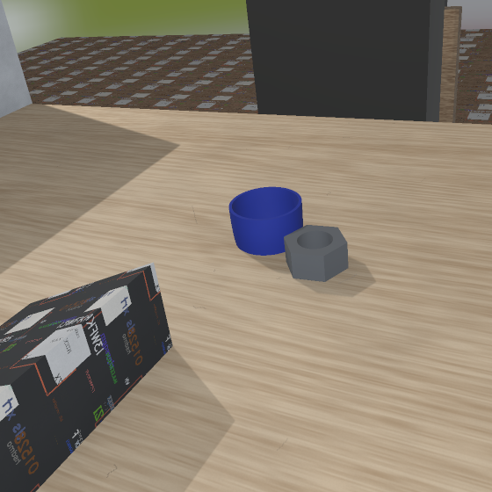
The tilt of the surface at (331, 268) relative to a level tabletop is 90°.
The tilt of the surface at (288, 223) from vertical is 1°.
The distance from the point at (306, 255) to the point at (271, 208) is 89 mm.
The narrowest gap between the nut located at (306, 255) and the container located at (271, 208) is 9 mm.
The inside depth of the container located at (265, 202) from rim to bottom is 26 mm.
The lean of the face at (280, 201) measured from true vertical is 1°.
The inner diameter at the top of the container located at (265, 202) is 49 mm.
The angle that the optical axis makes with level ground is 30°.
